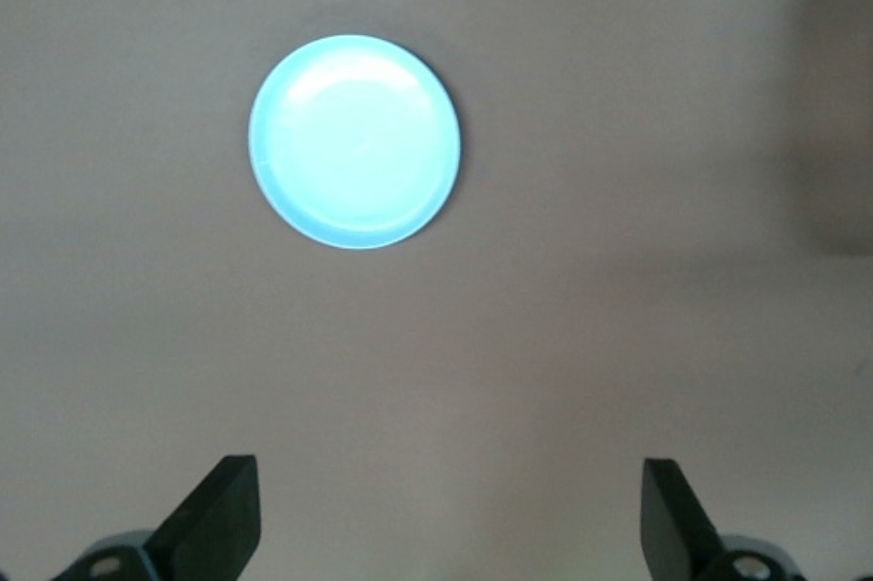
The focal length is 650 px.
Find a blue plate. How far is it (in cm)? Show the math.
Location: (353, 120)
Opposite edges: (354, 36), (354, 247)
Size in the image = 247 - 36 = 211 px
Physical size ≈ 18.3 cm
Distance from the camera = focal length · physical size / size in the image = 650 · 18.3 / 211 = 56.4 cm
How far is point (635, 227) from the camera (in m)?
0.586
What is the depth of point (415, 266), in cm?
60.6
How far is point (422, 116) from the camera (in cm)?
56.7
